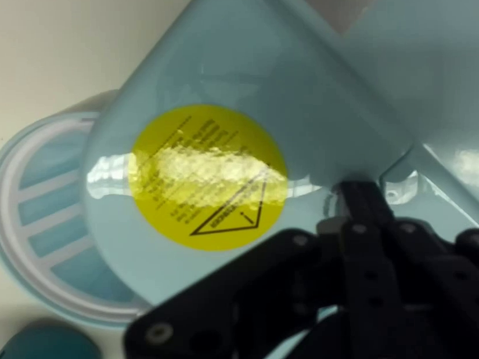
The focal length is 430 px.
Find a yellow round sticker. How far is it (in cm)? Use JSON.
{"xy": [207, 165], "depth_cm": 17.0}
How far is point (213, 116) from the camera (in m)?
0.163
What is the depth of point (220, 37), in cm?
15.3
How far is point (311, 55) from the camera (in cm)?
15.4
